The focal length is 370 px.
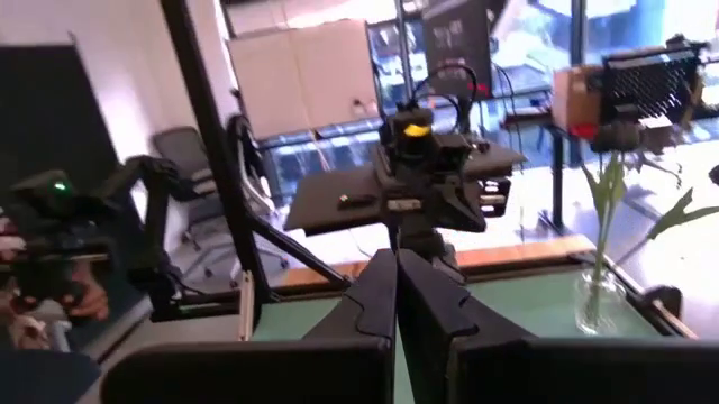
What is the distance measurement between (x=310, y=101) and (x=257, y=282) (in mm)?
2719

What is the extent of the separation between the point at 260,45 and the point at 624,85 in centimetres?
271.0

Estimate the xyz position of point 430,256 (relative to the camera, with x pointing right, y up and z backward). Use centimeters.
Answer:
(13.2, -11.2, -75.5)

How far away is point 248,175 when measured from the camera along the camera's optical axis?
2.836 m

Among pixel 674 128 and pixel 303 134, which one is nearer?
pixel 674 128

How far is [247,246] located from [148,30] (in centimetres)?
363.3

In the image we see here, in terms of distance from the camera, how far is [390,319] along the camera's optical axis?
0.065m

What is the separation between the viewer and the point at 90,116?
8.687 feet

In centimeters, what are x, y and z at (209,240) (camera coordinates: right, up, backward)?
(-158.9, -38.9, -367.1)

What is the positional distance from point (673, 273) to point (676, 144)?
2.707 ft

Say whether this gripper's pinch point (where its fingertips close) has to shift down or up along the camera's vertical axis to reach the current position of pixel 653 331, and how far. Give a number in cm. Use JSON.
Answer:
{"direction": "down", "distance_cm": 19.2}

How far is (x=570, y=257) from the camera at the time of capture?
2.599ft

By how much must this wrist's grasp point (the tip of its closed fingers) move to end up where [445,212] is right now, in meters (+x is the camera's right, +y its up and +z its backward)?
(0.087, 0.005, -0.346)

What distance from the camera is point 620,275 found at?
0.705 m

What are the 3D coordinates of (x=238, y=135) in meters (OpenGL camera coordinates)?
(-0.920, 0.481, -2.612)

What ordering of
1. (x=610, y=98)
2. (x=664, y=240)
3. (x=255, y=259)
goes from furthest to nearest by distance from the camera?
1. (x=664, y=240)
2. (x=610, y=98)
3. (x=255, y=259)

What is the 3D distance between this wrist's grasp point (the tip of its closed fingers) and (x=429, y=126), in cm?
42.6

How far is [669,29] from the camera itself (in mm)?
3356

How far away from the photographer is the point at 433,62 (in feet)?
4.648

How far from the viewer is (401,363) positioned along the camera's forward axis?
0.609 meters

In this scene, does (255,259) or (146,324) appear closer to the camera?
(255,259)

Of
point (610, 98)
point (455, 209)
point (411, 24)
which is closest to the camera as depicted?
point (455, 209)

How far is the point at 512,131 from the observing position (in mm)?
2689

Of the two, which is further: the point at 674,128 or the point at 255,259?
the point at 674,128

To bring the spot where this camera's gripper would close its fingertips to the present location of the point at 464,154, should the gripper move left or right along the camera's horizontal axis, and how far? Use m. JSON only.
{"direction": "right", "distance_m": 0.119}

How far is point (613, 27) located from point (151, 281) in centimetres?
419.8

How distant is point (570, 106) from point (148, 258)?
2.299 meters
